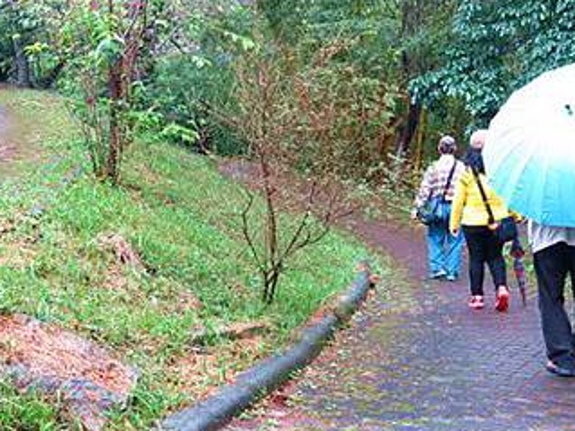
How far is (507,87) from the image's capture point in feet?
54.0

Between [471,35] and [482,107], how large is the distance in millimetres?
1317

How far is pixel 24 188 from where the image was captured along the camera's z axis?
9.01 metres

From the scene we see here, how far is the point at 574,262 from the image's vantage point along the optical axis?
20.9 feet

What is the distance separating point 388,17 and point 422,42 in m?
1.12

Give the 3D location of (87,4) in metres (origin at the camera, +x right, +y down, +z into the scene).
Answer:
(-2.11, -2.23, 9.17)

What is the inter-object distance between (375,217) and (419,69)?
4432mm

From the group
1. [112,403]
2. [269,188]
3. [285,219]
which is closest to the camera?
[112,403]

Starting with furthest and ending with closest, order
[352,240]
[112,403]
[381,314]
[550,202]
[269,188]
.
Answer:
[352,240], [381,314], [269,188], [550,202], [112,403]

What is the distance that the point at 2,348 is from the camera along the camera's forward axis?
4742 mm

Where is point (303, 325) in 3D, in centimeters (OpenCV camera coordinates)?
(13, 91, 744)

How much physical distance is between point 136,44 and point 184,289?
12.1 feet

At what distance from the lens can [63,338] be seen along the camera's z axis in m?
5.17

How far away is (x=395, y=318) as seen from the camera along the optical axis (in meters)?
8.86

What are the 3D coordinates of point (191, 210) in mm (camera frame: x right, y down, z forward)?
(-1189, -67, 11003)

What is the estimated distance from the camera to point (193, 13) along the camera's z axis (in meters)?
12.4

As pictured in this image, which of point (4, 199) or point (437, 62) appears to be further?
point (437, 62)

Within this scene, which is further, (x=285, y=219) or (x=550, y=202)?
(x=285, y=219)

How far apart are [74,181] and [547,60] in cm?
881

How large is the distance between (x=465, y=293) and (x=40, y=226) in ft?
16.5

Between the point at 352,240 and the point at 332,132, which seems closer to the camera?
the point at 332,132

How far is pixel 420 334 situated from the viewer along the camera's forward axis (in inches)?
313

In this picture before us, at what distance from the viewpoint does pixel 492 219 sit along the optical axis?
842 cm
